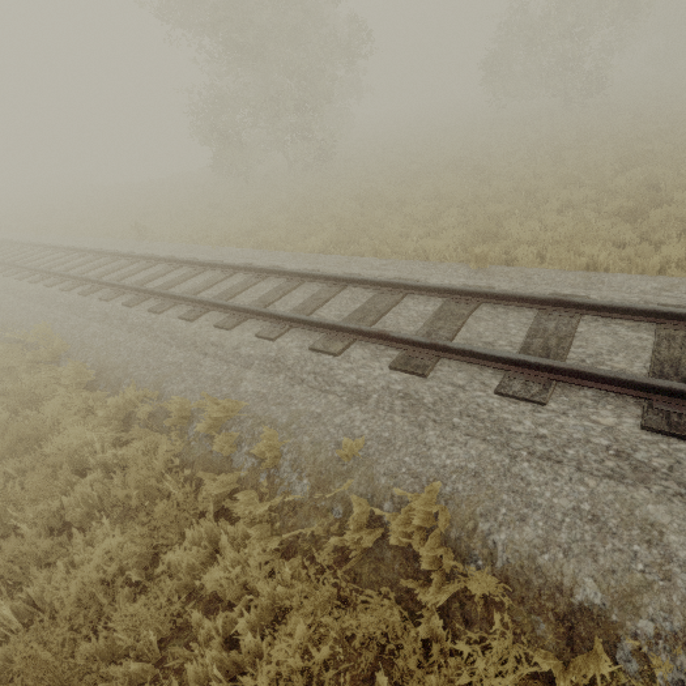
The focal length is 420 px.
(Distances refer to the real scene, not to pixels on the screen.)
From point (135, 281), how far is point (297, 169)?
56.8 feet

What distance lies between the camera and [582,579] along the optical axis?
3.09 m

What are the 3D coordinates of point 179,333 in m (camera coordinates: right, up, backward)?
(-2.90, 0.20, -7.74)

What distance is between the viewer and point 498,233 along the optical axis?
966 centimetres

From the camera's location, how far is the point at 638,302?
5497 millimetres

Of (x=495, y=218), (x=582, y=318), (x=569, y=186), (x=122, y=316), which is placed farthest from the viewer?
(x=569, y=186)

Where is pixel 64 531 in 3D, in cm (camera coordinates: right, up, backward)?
(-322, -217, -528)

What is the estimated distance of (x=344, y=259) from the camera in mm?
9708

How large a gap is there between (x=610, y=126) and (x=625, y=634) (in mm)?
22748

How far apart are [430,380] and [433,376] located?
8cm

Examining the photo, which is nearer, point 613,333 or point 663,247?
point 613,333

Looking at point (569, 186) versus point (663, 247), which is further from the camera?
point (569, 186)

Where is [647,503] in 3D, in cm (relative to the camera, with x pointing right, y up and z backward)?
(251, -131, -334)

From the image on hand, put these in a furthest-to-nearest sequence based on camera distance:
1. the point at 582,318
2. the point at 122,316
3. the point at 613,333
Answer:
the point at 122,316
the point at 582,318
the point at 613,333

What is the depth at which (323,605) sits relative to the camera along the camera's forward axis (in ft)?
12.1

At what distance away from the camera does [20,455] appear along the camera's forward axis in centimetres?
615

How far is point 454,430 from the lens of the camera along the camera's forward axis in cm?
447

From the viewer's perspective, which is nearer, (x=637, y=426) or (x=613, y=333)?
(x=637, y=426)

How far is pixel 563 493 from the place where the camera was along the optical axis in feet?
11.8

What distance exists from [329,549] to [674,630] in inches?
105

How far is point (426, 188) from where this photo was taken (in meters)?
14.8

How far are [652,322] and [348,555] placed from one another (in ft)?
14.8

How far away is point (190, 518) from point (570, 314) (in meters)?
5.25
